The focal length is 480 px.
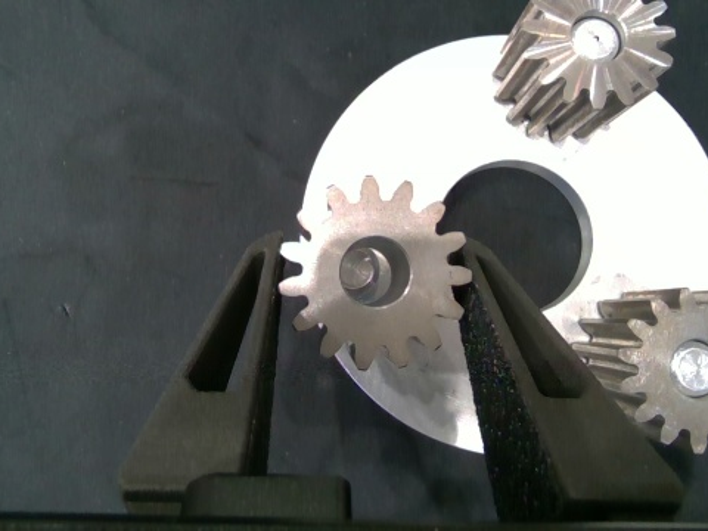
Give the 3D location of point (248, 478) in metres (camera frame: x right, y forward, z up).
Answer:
(-0.014, 0.060, -0.027)

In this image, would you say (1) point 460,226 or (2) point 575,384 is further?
(1) point 460,226

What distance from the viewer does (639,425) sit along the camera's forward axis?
134mm

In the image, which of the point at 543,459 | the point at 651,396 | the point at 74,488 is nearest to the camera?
the point at 543,459

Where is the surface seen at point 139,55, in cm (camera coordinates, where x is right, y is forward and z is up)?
(-7.6, 16.5, 7.5)

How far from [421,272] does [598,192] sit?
8.4cm

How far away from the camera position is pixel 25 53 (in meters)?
0.163

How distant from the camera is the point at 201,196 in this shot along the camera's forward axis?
16.1 centimetres

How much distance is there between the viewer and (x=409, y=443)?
0.157 meters

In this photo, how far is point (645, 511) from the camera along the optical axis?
66mm

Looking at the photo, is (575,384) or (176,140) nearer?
(575,384)

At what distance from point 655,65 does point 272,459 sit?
16.0cm

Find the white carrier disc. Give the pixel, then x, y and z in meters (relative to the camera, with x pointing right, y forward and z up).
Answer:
[658,192], at (0.096, 0.157, 0.023)

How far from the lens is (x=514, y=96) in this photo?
15.1 centimetres

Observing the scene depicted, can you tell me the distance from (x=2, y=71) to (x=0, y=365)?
10.3 centimetres

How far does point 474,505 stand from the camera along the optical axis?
0.511 ft

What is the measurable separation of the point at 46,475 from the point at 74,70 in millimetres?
139

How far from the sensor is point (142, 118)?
0.163 metres
